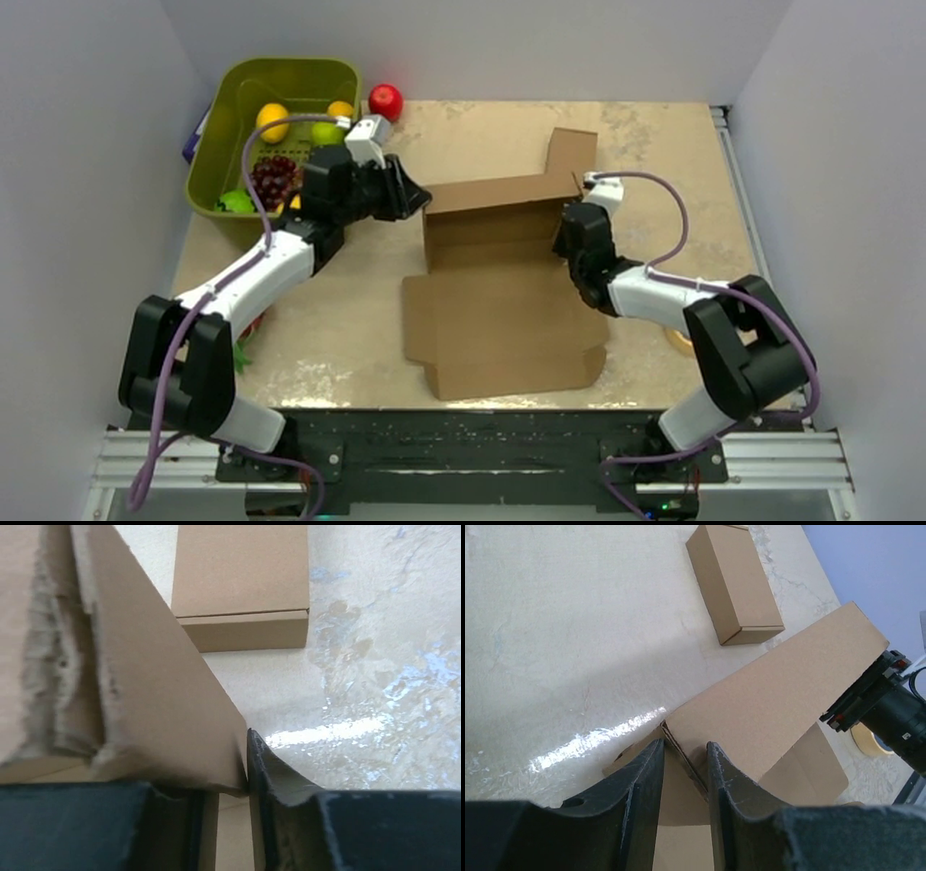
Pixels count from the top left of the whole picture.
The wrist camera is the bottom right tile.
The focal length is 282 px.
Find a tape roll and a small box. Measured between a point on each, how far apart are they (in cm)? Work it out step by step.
Tape roll: pixel (868, 739), depth ≈ 51.0 cm
Small box: pixel (733, 586), depth ≈ 39.7 cm
Difference in the image plane ≈ 34.9 cm
Depth difference = 51.0 − 39.7 = 11.3 cm
Total distance = √(difference in the image plane² + depth difference²) = √(34.9² + 11.3²) = 36.7 cm
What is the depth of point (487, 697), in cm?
25.8
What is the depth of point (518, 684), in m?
0.273
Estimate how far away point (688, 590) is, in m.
0.420
